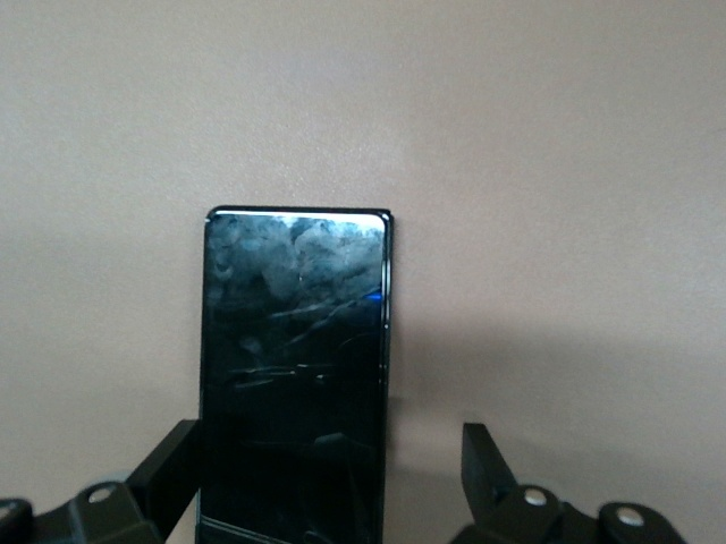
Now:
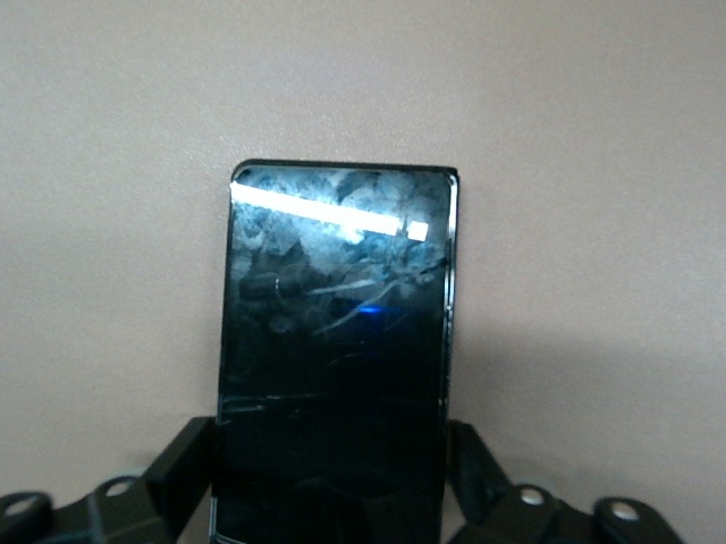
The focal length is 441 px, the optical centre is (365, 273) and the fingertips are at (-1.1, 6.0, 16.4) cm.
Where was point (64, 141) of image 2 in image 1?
[61, 156]
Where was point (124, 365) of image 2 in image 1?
[117, 352]
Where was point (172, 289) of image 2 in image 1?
[160, 287]
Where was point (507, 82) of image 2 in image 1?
[435, 132]
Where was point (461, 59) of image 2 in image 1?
[395, 114]
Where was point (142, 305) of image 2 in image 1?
[133, 301]
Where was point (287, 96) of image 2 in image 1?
[251, 149]
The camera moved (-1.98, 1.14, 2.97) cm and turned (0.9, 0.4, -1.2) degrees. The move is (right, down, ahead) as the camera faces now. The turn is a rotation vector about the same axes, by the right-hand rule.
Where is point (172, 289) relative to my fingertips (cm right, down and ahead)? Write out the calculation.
In image 1: (160, 287)
Lens distortion: small
With the camera's turn undone = (160, 287) rotated by (-0.9, -0.4, 1.2) degrees = (156, 290)
Parallax in x = 156 - 172 = -16 px
Pixels from centre = 156 - 365 = -209 px
Depth = (focal length * move right - pixels from centre * move ahead) / parallax = (441 * (-1.98) - (-209) * 2.97) / (-16) = (-873.18 - (-620.73)) / (-16) = -252.45 / (-16) = 15.8 cm
Right of the camera = (x - centre x) * depth / focal length = (172 - 365) * 15.8 / 441 = -6.9 cm
Down from the camera = (y - centre y) * depth / focal length = (289 - 273) * 15.8 / 441 = 0.6 cm
Offset = (right, down, depth) - fingertips = (-6.9, 0.6, 15.8) - (-1.1, 6.0, 16.4) = (-5.8, -5.4, -0.6) cm
If I closed now, would that point be between the fingertips? no
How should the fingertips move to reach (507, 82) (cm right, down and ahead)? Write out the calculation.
In image 1: (435, 132)
Lens distortion: small
With the camera's turn undone = (435, 132) rotated by (-0.9, -0.4, 1.2) degrees = (434, 141)
Parallax in x = 434 - 507 = -73 px
Pixels from centre = 434 - 365 = 69 px
Depth = (focal length * move right - pixels from centre * move ahead) / parallax = (441 * (-1.98) - 69 * 2.97) / (-73) = (-873.18 - 204.93) / (-73) = -1078.11 / (-73) = 14.8 cm
Right of the camera = (x - centre x) * depth / focal length = (507 - 365) * 14.8 / 441 = 4.8 cm
Down from the camera = (y - centre y) * depth / focal length = (82 - 273) * 14.8 / 441 = -6.4 cm
Offset = (right, down, depth) - fingertips = (4.8, -6.4, 14.8) - (-1.1, 6.0, 16.4) = (5.9, -12.4, -1.6) cm
If I closed now, would that point be between the fingertips? no
